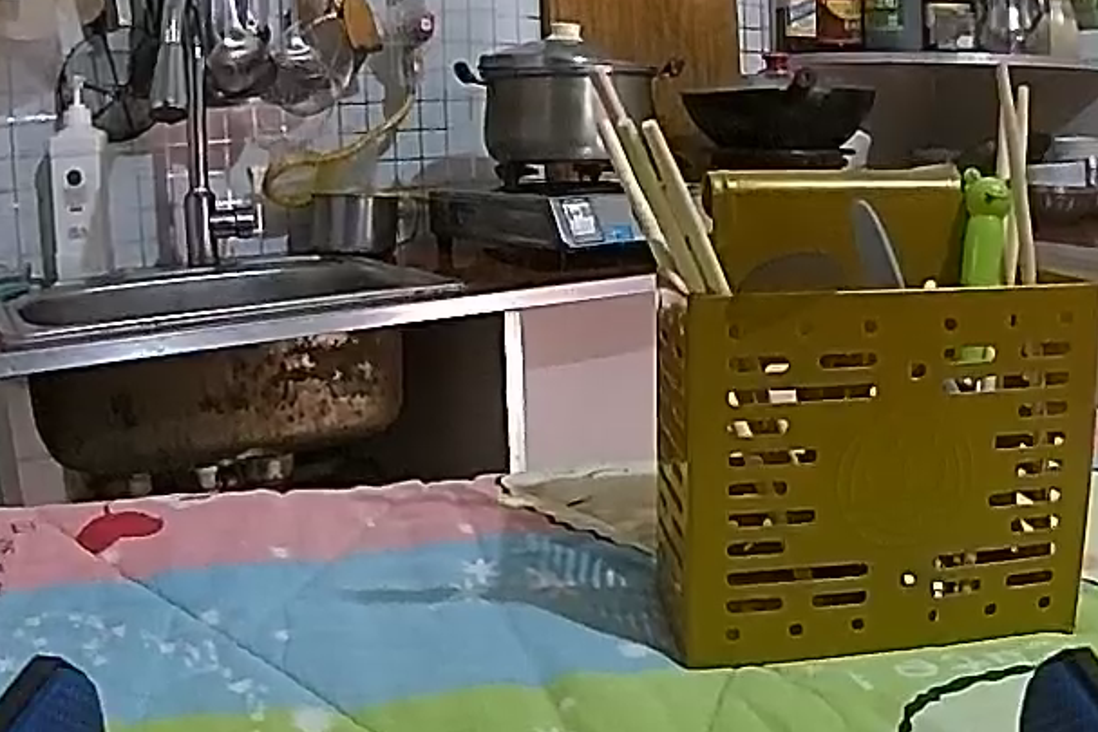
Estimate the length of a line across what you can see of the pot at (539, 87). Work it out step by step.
Actual span ~ 24.7 cm
Opposite edges: (483, 132), (650, 67)
Span in the image = sqrt((650 - 483)**2 + (132 - 67)**2) = 179 px
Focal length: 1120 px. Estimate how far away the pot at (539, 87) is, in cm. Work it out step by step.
Depth = focal length * actual span / span in the image = 1120 * 24.7 / 179 = 154.5 cm
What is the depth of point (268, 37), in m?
1.55
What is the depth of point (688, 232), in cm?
34.0
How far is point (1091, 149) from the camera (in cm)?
201.2
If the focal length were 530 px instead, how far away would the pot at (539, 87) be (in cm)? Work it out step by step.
Depth = focal length * actual span / span in the image = 530 * 24.7 / 179 = 73.1 cm
